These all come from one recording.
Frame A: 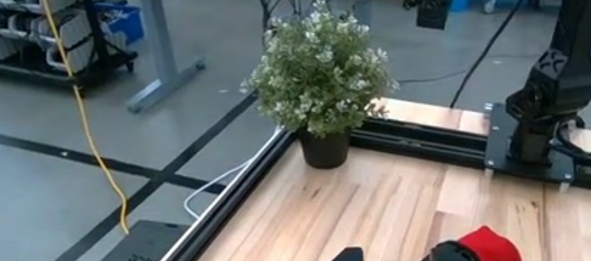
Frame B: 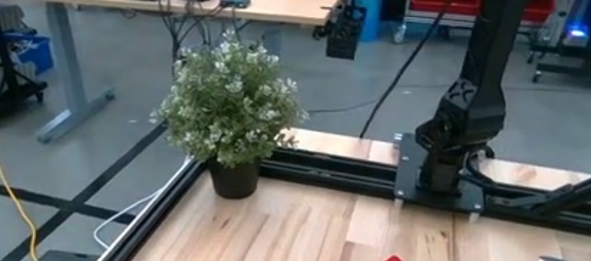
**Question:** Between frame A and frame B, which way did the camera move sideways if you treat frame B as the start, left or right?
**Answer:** Left.

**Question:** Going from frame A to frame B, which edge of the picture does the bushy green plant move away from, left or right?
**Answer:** Right.

